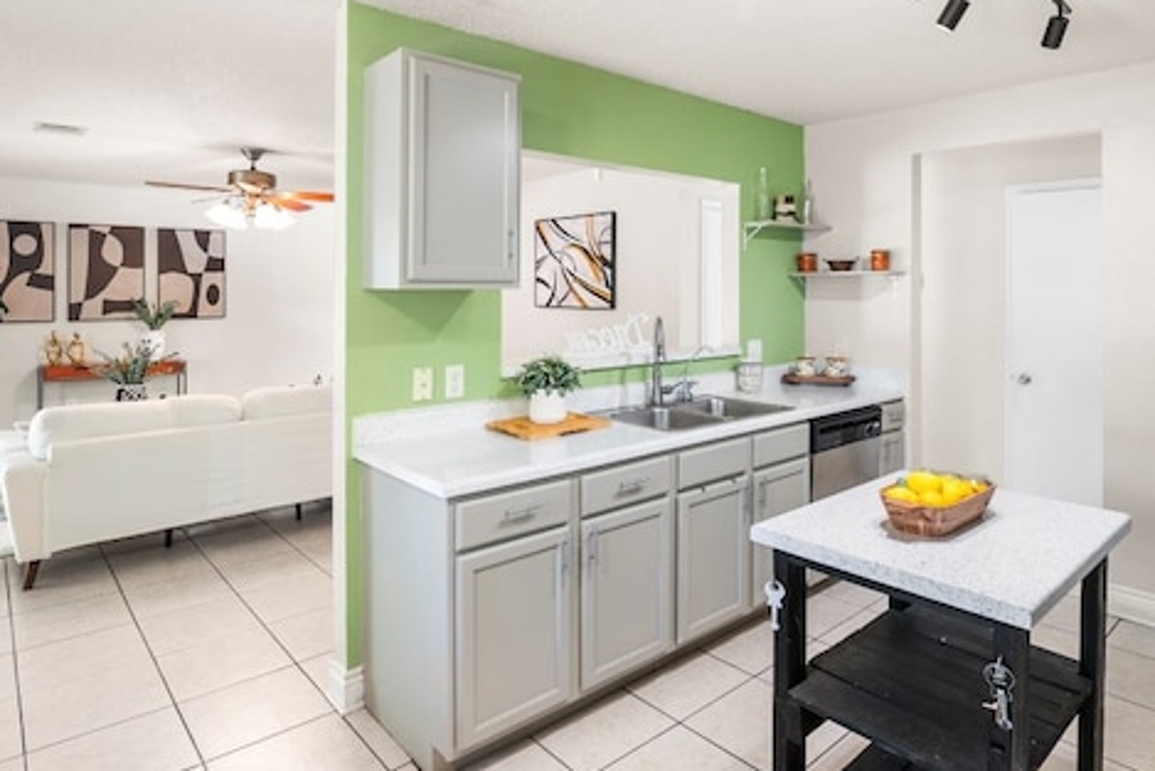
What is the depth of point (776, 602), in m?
1.717
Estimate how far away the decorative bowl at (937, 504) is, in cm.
169.4
